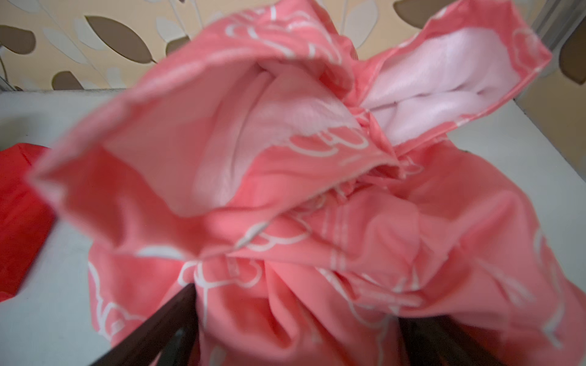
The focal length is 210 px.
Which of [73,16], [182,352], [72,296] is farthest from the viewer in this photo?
[73,16]

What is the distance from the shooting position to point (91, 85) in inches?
17.53

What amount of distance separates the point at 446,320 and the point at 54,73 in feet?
2.33

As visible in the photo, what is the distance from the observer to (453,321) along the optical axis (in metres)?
0.07

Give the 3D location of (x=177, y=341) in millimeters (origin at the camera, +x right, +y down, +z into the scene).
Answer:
(-46, 59, 78)

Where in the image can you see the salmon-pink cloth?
(316, 221)

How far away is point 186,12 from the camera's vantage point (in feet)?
1.17

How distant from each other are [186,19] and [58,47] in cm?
26.4

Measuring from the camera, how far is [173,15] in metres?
0.36

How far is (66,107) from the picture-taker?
42.2 centimetres

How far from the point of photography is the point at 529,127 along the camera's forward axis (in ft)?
0.96

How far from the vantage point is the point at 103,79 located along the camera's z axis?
0.44 m

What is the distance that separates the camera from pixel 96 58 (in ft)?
1.34

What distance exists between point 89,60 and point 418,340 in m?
0.64

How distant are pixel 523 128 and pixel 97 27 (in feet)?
2.35

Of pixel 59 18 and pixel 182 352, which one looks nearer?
pixel 182 352

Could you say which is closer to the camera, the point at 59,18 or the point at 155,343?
the point at 155,343

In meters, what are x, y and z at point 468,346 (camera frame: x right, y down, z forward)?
(0.051, 0.046, 0.060)
